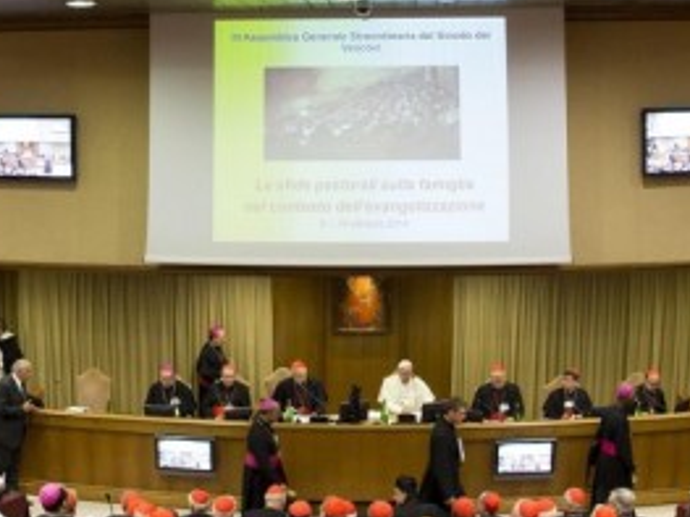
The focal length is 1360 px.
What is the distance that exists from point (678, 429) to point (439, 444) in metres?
2.77

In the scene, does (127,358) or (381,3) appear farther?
(127,358)

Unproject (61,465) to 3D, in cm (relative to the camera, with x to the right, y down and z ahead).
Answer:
(-278, 203, 1317)

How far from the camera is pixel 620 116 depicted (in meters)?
13.7

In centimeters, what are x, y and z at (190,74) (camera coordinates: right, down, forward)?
(-150, -178, 1318)

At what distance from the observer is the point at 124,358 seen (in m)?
15.3

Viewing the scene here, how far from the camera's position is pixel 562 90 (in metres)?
13.0

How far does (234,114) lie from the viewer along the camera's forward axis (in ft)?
42.9

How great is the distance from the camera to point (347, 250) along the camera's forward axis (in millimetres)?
12810

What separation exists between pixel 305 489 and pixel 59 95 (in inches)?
190

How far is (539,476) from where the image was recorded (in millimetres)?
12743

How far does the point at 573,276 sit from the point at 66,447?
19.2 feet

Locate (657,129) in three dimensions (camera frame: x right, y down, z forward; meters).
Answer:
(3.07, -1.26, 13.67)

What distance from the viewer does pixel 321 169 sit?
12929mm

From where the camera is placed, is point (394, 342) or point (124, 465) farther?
point (394, 342)

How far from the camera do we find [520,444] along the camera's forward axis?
12.6 meters

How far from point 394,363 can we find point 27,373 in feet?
14.0

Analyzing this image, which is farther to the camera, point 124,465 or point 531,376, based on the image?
point 531,376

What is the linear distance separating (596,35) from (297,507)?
21.0 ft

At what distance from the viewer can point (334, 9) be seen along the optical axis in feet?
42.3

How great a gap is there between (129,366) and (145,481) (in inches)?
104
